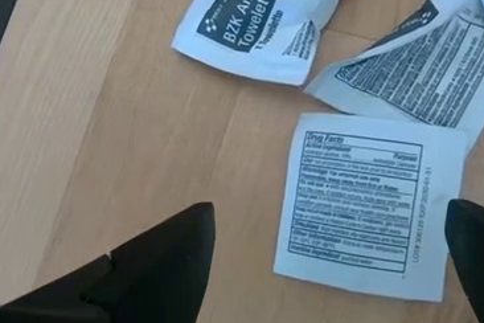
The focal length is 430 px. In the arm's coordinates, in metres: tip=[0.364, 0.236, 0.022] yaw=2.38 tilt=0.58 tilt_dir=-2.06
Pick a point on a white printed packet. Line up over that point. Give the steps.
White printed packet: pixel (374, 168)
Where the gripper would land: (336, 216)
Gap right in the image ≈ 0.011 m
Gap up in the image ≈ 0.013 m
Image right, in the arm's axes = (cos(yaw), sin(yaw)) = (cos(2.38), sin(2.38)) = (-0.724, 0.690)
Image up, in the arm's axes = (-sin(yaw), cos(yaw)) = (-0.690, -0.724)
Move = gap right · image right + gap up · image up = 0.011 · (-0.724, 0.690) + 0.013 · (-0.690, -0.724) = (-0.017, -0.002) m
Target = tip + move = (0.364, 0.236) + (-0.017, -0.002) = (0.347, 0.234) m
Distance to move = √((-0.017)² + (-0.002)²) = 0.017 m
Lined up before the move (within 0.02 m)? 0.017 < 0.02, so yes
